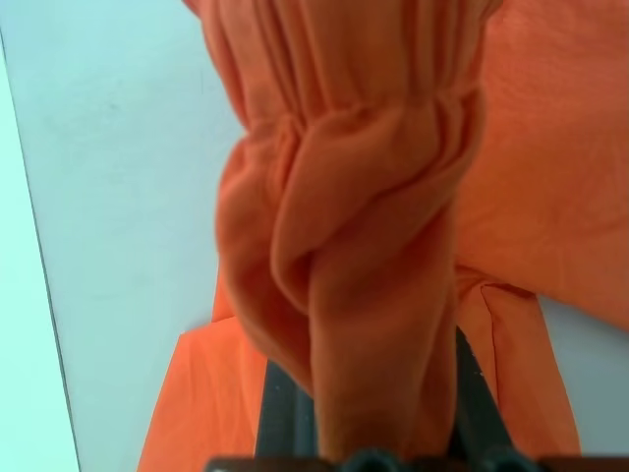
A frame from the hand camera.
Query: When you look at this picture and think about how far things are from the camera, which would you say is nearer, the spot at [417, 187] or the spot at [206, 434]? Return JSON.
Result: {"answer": "spot at [417, 187]"}
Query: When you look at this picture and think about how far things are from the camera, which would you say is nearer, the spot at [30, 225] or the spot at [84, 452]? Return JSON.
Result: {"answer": "spot at [84, 452]"}
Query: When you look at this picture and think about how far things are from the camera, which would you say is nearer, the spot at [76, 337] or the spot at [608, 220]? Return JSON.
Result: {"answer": "spot at [608, 220]"}
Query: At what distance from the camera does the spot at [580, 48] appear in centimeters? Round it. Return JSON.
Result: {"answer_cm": 14}
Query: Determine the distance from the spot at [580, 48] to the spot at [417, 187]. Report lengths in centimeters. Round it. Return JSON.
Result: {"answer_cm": 13}
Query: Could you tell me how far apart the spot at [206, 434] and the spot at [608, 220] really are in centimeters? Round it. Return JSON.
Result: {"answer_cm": 15}
